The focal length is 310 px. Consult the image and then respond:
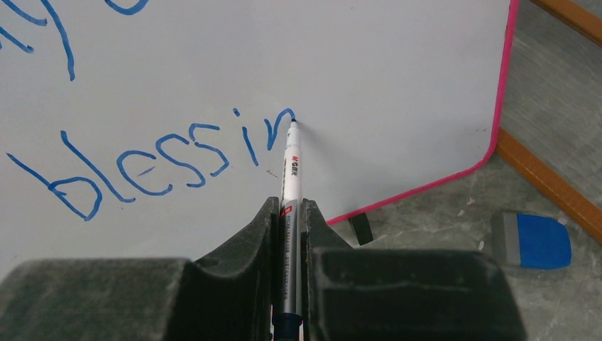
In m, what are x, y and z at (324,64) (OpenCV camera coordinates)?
(0.009, -0.057, 0.169)

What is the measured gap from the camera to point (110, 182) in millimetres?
190

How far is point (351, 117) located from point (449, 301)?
0.534 feet

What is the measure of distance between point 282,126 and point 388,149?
73mm

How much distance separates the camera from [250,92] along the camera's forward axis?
0.565 feet

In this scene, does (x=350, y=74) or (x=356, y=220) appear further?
(x=356, y=220)

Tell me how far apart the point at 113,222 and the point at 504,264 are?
0.297m

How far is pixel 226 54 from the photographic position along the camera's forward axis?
15.9 cm

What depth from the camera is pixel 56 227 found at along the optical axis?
0.661ft

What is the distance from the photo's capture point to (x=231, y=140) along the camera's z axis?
0.187 metres

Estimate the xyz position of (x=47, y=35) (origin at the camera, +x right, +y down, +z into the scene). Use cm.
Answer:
(-12.2, -6.3, 14.4)

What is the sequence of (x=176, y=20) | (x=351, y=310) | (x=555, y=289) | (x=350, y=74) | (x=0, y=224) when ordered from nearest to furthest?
1. (x=351, y=310)
2. (x=176, y=20)
3. (x=350, y=74)
4. (x=0, y=224)
5. (x=555, y=289)

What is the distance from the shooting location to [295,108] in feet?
0.594

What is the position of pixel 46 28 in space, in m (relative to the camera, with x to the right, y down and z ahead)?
(-0.122, -0.065, 0.142)

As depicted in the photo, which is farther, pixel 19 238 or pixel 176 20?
pixel 19 238

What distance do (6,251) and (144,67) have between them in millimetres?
168

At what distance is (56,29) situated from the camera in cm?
14.3

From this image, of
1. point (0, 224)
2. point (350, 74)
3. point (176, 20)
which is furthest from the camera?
point (0, 224)

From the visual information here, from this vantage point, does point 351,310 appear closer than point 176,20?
Yes

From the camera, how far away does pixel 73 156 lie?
6.98 inches

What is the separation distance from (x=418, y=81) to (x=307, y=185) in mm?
96

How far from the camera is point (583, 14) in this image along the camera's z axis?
314 mm

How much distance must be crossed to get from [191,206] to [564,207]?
0.971 feet
